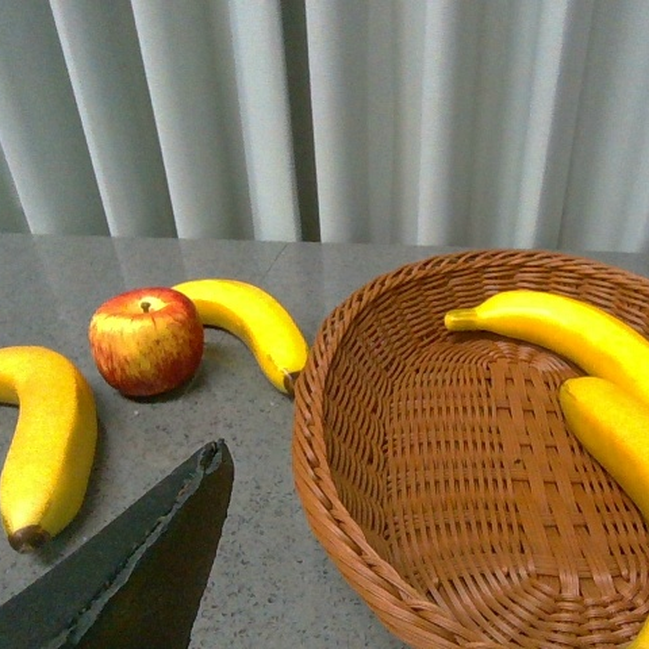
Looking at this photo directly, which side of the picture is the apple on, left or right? left
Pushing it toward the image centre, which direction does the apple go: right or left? right
